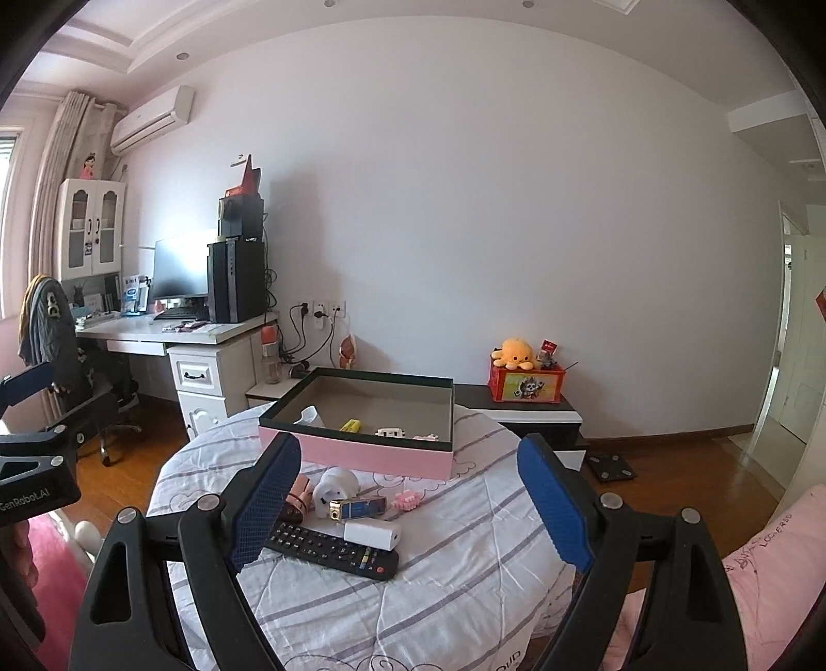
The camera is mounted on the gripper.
direction to move the black remote to reach the orange plush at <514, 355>, left or right: right
The answer for where the orange plush is vertically in the image relative to the black remote is up.
the depth move for the orange plush to reach the pink box at <414, 404>, relative to the camera, is closer
Given the location of the black remote at <328, 550>, the move that brings the pink box at <414, 404> there in camera terms is 9.1 cm to the left, 9.3 cm down and 35.9 cm back.
